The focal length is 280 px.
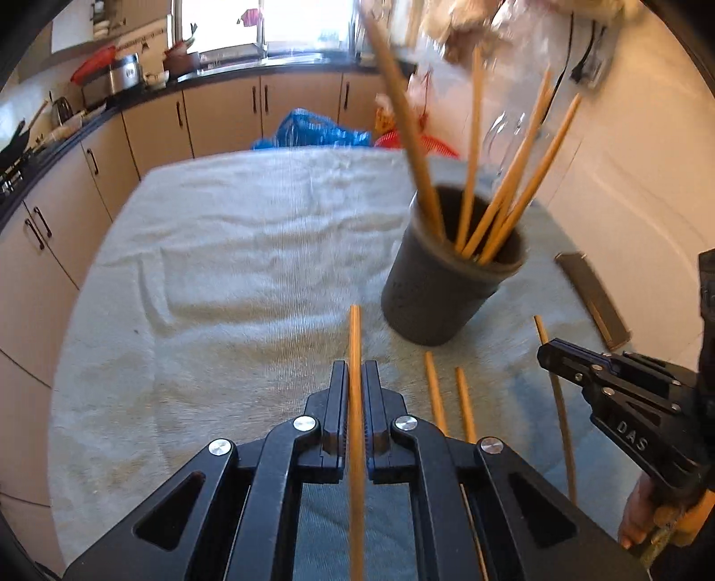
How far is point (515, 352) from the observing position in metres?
0.223

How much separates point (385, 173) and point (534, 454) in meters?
0.397

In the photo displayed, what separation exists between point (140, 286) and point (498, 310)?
14.15 inches

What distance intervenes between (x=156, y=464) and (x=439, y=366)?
0.230 metres

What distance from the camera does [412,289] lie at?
184 mm

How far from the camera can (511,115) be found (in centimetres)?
54.1

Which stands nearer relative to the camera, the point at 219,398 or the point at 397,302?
the point at 219,398

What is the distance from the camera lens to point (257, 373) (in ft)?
0.608

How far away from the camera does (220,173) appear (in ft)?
1.119

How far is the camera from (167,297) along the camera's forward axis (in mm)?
210

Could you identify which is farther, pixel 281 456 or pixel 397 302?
pixel 397 302

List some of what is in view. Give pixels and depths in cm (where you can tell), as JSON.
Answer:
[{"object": "wooden stick", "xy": [355, 339]}, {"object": "dark holder", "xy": [443, 286], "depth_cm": 16.5}, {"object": "blue bag", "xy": [309, 129], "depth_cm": 65.7}]

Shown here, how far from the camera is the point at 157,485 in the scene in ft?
0.389

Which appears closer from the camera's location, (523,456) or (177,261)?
(523,456)

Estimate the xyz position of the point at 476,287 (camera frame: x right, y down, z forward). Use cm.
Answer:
(7.5, -0.6, 15.9)

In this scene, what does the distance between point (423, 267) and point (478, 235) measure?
5.4 centimetres

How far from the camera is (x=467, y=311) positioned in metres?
0.186

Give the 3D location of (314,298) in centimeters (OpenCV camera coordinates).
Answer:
(-3.4, 0.1, 23.1)
